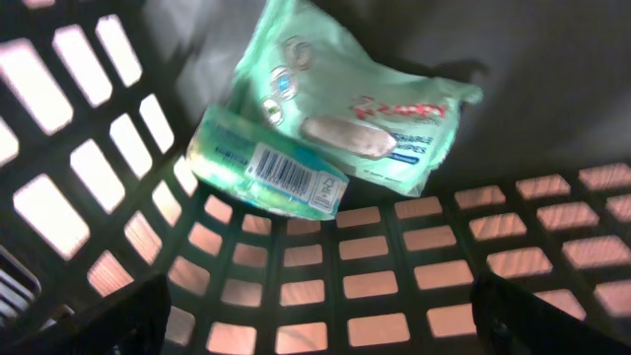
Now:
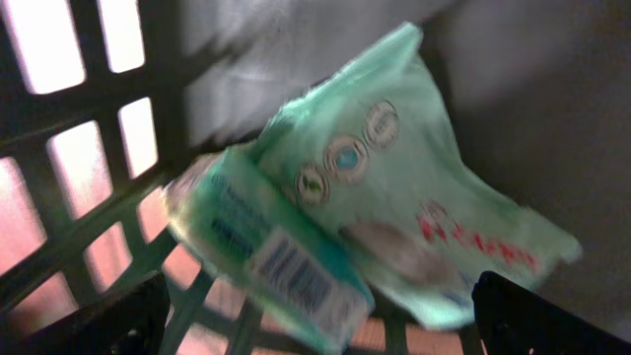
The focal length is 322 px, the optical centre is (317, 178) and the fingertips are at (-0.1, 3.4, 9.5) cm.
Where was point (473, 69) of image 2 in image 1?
out of view
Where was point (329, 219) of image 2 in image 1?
[292, 129]
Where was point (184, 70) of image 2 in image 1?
[169, 72]
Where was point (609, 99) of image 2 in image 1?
out of view
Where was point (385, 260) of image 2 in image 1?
[343, 149]
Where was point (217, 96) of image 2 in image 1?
[197, 81]
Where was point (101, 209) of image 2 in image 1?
[148, 175]
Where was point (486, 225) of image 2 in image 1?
[404, 99]
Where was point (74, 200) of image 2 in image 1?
[136, 171]
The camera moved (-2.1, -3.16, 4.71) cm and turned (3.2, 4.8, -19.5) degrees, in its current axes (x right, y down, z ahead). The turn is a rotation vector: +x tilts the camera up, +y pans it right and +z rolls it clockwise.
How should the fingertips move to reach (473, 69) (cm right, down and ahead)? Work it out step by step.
In image 1: out of view, so can't triangulate
Depth by eye ≈ 10.8 cm
Right of the camera = (x - centre x) · depth / focal length = (473 - 317) · 10.8 / 322 = 5.2 cm
Down from the camera = (y - centre y) · depth / focal length = (69 - 178) · 10.8 / 322 = -3.7 cm
Offset = (right, down, depth) - fingertips = (5.2, -3.7, 10.8) - (-0.1, 3.4, 9.5) = (5.3, -7.1, 1.3) cm
Would the fingertips close on that exact spot? no
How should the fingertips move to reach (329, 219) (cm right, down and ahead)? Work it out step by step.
In image 1: (292, 129)
Lens distortion: small
Corrected for the turn = (292, 129) rotated by (-3.2, -4.8, 19.5) degrees = (280, 137)
Shift in y = 137 - 219 = -82 px
Pixels from centre = 137 - 178 = -41 px
Depth = (focal length · move down - pixels from centre · move ahead) / shift = (322 · (-3.16) - (-41) · 4.71) / (-82) = (-1017.52 - (-193.11)) / (-82) = -824.41 / (-82) = 10.1 cm
Right of the camera = (x - centre x) · depth / focal length = (329 - 317) · 10.1 / 322 = 0.4 cm
Down from the camera = (y - centre y) · depth / focal length = (219 - 178) · 10.1 / 322 = 1.3 cm
Offset = (right, down, depth) - fingertips = (0.4, 1.3, 10.1) - (-0.1, 3.4, 9.5) = (0.5, -2.1, 0.6) cm
Would the fingertips close on that exact spot? maybe
